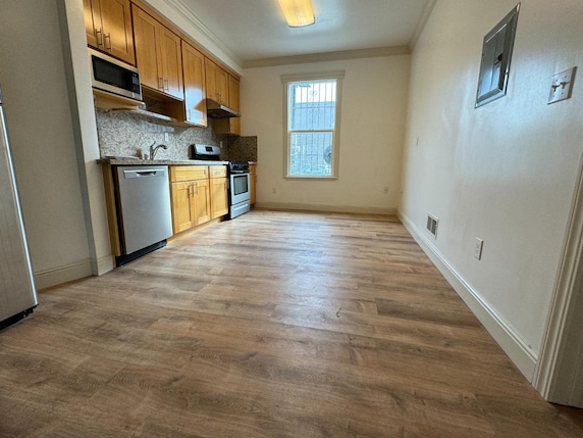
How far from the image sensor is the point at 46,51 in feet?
5.53

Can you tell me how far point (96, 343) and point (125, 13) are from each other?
111 inches

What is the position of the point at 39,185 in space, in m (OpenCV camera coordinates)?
(-1.74, -0.23, 1.73)

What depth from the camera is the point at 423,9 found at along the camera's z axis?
9.74 feet

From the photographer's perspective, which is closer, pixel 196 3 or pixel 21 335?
pixel 21 335

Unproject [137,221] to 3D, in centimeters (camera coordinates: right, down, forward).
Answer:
(-139, 1, 227)

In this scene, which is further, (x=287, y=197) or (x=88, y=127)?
(x=287, y=197)

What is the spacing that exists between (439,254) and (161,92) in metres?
3.31

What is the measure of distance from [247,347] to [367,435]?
2.01ft

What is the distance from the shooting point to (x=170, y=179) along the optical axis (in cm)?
271

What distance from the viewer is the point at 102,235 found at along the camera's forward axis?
2.07 meters

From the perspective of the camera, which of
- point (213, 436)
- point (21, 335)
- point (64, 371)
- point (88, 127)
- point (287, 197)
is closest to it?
point (213, 436)

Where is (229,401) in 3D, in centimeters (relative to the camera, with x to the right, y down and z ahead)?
(-23, 68, 97)

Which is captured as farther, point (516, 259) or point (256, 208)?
point (256, 208)

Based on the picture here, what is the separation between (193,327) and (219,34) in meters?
3.96

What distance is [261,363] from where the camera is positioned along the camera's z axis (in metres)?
1.15

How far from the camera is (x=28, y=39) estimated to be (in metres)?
1.60

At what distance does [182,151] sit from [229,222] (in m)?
1.25

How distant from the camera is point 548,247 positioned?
1.02 m

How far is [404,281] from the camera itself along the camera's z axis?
1.98 metres

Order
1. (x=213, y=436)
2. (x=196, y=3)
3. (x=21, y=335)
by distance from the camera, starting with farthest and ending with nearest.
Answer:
(x=196, y=3) > (x=21, y=335) > (x=213, y=436)

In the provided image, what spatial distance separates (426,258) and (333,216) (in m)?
1.97

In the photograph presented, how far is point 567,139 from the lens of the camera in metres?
0.95
